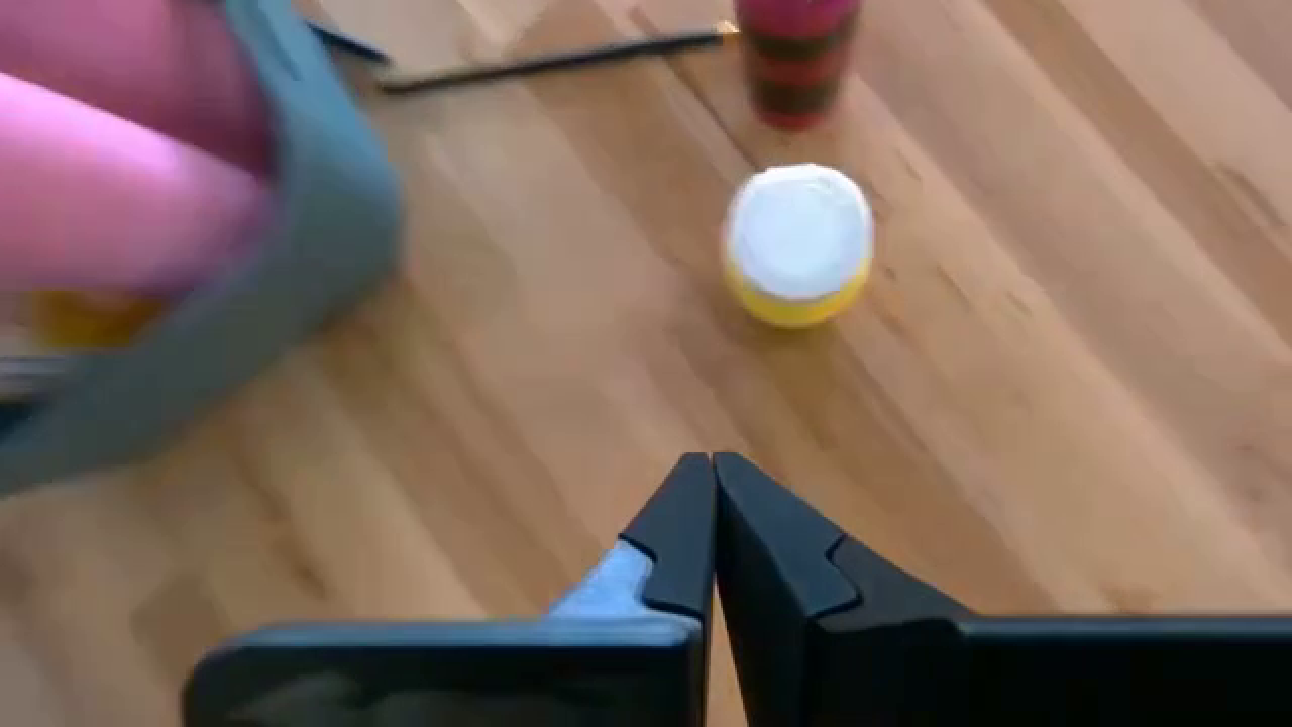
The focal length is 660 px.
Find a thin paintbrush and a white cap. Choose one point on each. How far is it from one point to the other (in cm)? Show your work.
Thin paintbrush: pixel (701, 39), depth ≈ 22.7 cm
White cap: pixel (800, 221), depth ≈ 12.4 cm
Difference in the image plane ≈ 8.7 cm
Depth difference = 22.7 − 12.4 = 10.3 cm
Total distance = √(difference in the image plane² + depth difference²) = √(8.7² + 10.3²) = 13.5 cm
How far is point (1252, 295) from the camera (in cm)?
19.8
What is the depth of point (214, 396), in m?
0.246
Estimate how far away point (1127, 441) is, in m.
0.205
